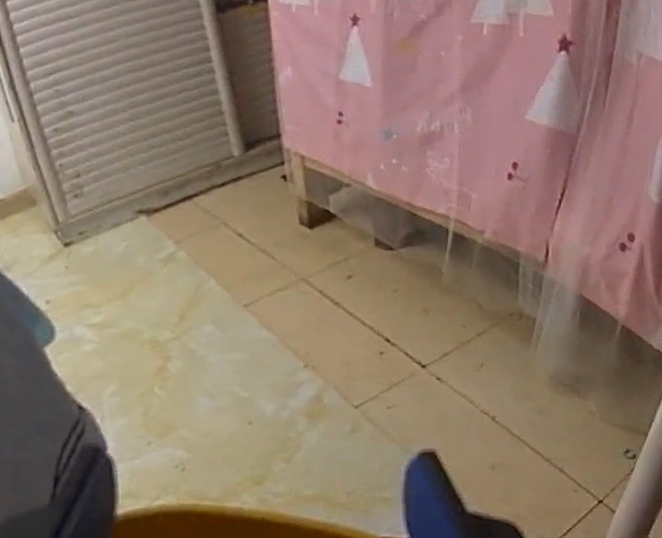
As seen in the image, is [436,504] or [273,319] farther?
[273,319]

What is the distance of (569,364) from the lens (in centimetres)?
117.4

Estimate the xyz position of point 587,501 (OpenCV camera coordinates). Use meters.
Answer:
(0.462, 0.395, 0.977)

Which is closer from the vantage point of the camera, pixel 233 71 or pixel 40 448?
pixel 40 448

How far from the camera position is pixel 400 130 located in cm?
141.8

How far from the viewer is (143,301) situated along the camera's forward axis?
1699 millimetres

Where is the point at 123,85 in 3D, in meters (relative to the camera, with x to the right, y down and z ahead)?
(-0.698, -0.644, 2.003)

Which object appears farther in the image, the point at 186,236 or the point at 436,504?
the point at 186,236

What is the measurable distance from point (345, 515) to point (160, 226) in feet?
4.543

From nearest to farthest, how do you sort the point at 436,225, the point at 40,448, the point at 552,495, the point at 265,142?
the point at 40,448
the point at 552,495
the point at 436,225
the point at 265,142

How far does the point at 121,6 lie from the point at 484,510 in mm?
1845

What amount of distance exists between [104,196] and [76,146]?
0.221m

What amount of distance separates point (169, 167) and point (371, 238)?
855 mm

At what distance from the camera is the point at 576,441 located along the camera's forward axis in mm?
1098

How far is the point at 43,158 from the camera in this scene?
1918 millimetres

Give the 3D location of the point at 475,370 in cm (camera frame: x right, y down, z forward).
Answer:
(31.3, 21.3, 130.5)

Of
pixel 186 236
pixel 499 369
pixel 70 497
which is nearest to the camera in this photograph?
pixel 70 497

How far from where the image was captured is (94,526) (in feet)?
0.314

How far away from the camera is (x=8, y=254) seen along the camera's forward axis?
6.907 feet

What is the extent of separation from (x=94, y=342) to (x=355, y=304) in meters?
0.691

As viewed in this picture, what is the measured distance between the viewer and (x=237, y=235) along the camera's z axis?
1.977 m

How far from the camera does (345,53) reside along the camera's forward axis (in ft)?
4.857

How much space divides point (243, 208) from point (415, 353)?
0.987m
